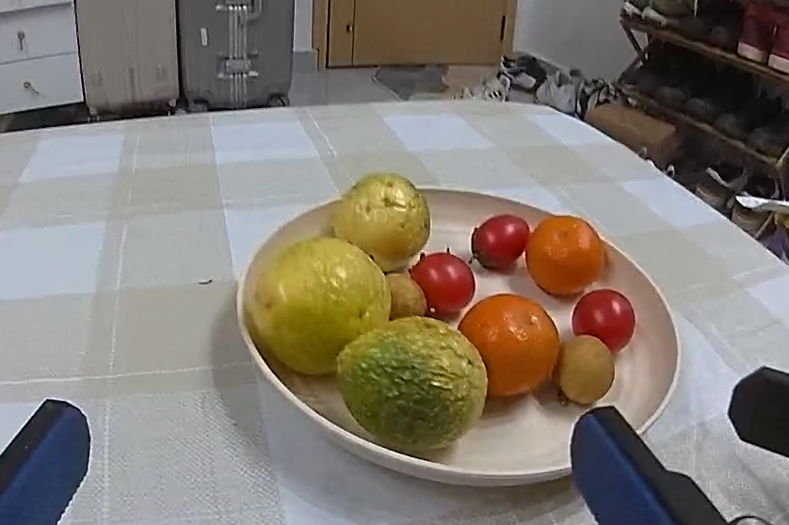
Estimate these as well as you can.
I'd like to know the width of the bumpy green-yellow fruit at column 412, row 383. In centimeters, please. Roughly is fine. The bumpy green-yellow fruit at column 412, row 383: about 5 centimeters.
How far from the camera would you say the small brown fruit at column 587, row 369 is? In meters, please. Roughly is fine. It's 0.21 meters away.
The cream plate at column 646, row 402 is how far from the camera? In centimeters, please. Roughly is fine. The cream plate at column 646, row 402 sits about 20 centimeters away.
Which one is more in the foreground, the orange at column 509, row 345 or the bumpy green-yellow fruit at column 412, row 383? The bumpy green-yellow fruit is in front.
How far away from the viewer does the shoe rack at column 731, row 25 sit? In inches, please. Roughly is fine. About 48 inches from the camera.
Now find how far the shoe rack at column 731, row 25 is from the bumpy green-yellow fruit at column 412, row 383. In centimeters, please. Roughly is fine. They're about 162 centimeters apart.
